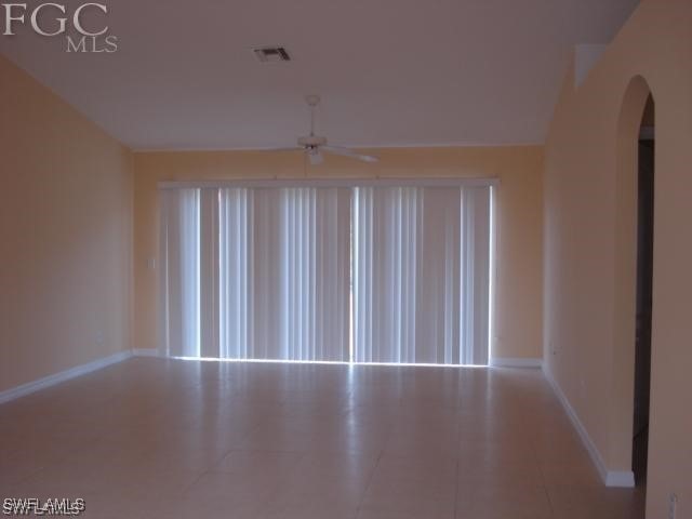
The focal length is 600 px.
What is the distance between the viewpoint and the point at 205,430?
4.67 meters

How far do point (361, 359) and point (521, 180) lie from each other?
9.61 ft

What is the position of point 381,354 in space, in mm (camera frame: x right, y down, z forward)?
(433, 1165, 7406)

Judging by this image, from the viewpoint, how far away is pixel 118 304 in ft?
24.9

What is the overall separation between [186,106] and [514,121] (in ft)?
11.6

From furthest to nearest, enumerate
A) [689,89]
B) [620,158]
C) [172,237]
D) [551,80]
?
[172,237] > [551,80] > [620,158] > [689,89]

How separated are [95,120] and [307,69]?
2954 millimetres

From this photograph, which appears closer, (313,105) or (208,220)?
(313,105)

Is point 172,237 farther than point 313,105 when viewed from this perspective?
Yes

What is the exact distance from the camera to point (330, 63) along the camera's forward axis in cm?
524

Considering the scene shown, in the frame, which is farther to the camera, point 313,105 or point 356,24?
point 313,105

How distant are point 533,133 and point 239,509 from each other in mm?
5324

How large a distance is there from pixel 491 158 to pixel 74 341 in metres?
5.23

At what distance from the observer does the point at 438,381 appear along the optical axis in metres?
6.50

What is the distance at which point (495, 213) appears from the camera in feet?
24.0

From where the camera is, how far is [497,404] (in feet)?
18.1

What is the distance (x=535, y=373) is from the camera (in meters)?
6.93

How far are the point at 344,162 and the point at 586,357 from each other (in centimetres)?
410

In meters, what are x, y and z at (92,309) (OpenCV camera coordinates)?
(-2.92, 0.58, 6.93)

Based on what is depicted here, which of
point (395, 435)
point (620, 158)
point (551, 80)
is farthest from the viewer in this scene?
point (551, 80)

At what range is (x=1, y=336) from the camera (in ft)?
17.6

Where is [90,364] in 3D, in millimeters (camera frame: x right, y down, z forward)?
(-2928, 1207, 6887)

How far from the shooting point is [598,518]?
125 inches
